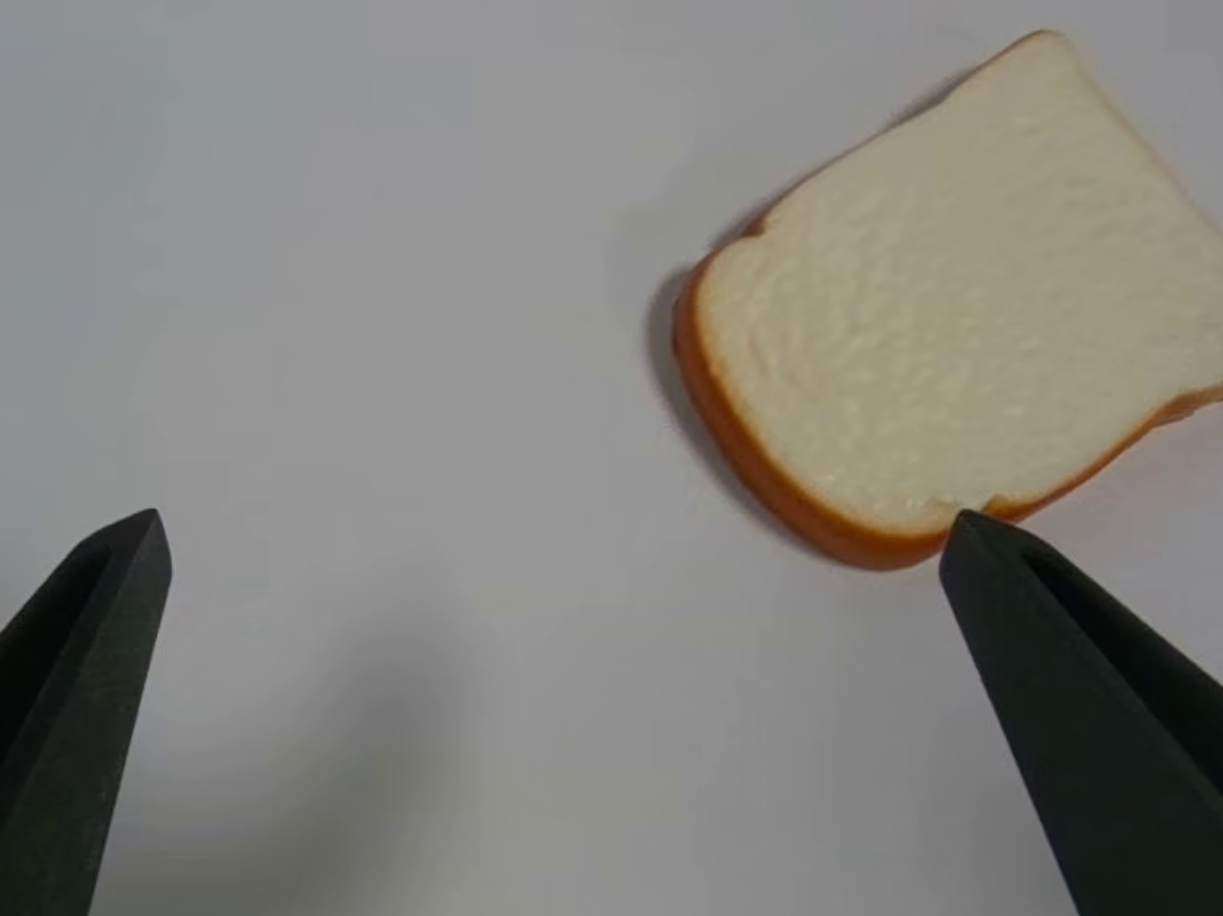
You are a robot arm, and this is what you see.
Q1. the bread, width
In centimetres, please. Leave out the unit.
A1. 13.6

